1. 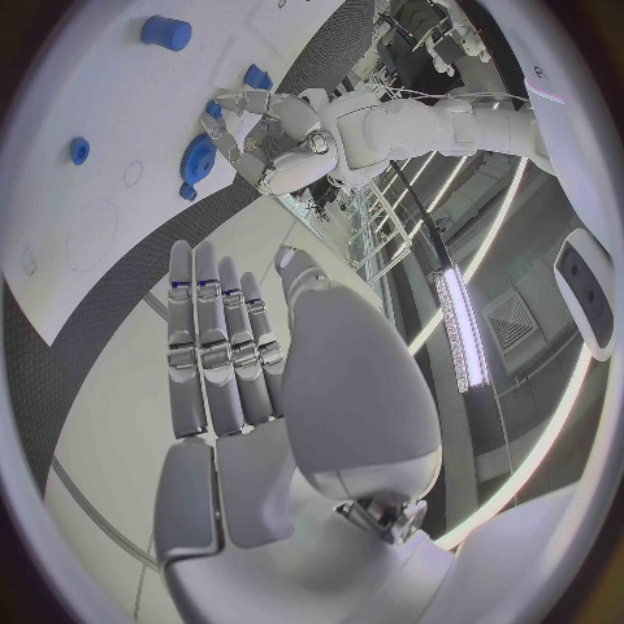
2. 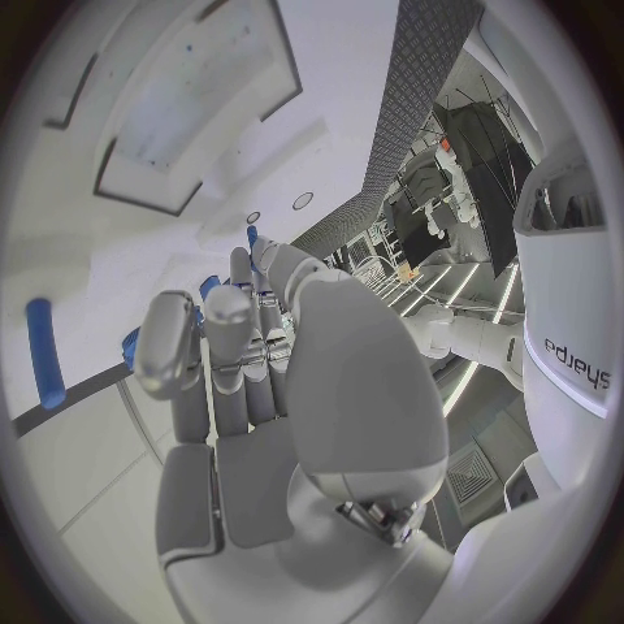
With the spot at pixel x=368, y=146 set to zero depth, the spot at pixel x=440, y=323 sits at 24.4 centimetres.
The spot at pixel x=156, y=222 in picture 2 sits 7.1 centimetres from the camera.
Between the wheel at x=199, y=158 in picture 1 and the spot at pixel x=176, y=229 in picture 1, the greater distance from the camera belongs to the spot at pixel x=176, y=229 in picture 1.
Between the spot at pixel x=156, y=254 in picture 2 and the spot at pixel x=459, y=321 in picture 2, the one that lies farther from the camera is the spot at pixel x=459, y=321 in picture 2.
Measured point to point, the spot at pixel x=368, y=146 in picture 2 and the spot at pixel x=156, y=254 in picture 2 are 19.3 centimetres apart.
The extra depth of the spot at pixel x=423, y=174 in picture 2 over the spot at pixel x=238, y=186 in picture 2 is 107.0 centimetres.
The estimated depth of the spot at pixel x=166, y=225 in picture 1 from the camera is 20.8 centimetres.
